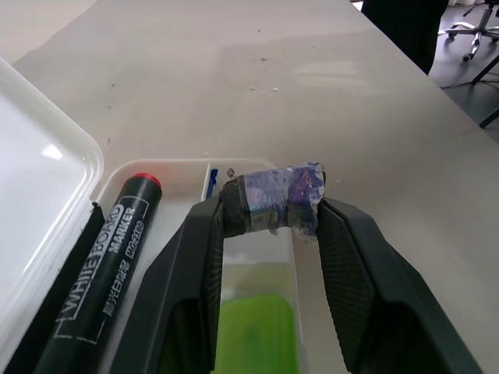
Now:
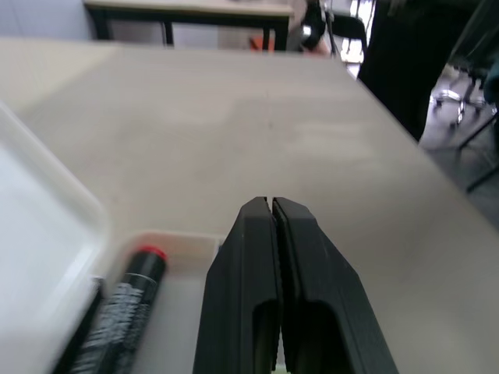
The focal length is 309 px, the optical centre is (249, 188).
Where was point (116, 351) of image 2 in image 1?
[115, 259]
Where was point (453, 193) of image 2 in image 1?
[452, 108]
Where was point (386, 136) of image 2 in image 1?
[383, 60]
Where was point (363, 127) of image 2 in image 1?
[360, 53]
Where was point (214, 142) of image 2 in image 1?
[205, 80]
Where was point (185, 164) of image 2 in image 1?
[177, 102]
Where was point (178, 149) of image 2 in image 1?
[169, 89]
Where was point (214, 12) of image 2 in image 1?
out of view
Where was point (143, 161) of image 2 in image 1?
[134, 103]
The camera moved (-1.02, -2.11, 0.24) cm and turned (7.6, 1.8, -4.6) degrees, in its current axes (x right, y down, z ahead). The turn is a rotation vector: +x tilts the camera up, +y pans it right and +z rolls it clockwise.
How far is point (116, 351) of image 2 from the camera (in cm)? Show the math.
Same point in image 1: (115, 259)
Lens distortion: small
With the camera's turn undone = (115, 259) rotated by (-7.6, -1.8, 4.6) degrees = (91, 293)
Disparity in y = 293 - 351 = -58 px
Pixels from centre = 293 - 188 = 105 px
Depth = (focal length · move down - pixels from centre · move ahead) / disparity = (309 · (-2.11) - 105 · 0.24) / (-58) = (-651.99 - 25.2) / (-58) = -677.19 / (-58) = 11.7 cm
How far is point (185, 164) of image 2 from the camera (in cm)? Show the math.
Same point in image 1: (177, 102)
Lens distortion: small
With the camera's turn undone = (177, 102) rotated by (-7.6, -1.8, 4.6) degrees = (174, 139)
Disparity in y = 139 - 164 = -25 px
Pixels from centre = 139 - 188 = -49 px
Depth = (focal length · move down - pixels from centre · move ahead) / disparity = (309 · (-2.11) - (-49) · 0.24) / (-25) = (-651.99 - (-11.76)) / (-25) = -640.23 / (-25) = 25.6 cm
